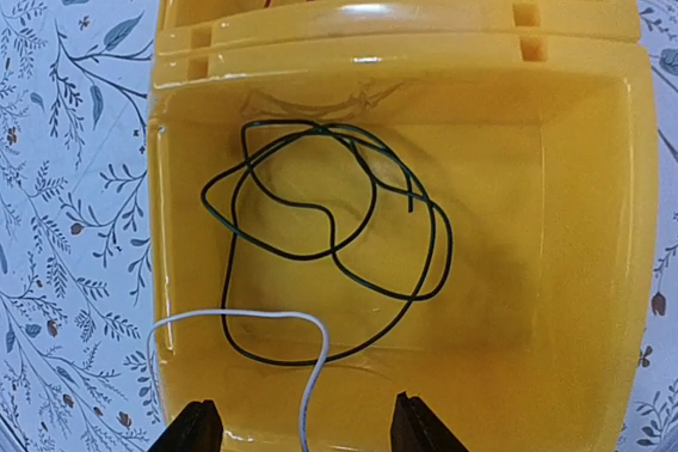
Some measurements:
### L/R offset to the yellow bin at 519,116 from the tips? No need to be exact. Reply in plain English.
8cm right.

### How far does the hand have to reach forward to get level with the yellow bin at 519,116? No need to be exact. Reply in plain English.
7cm or so.

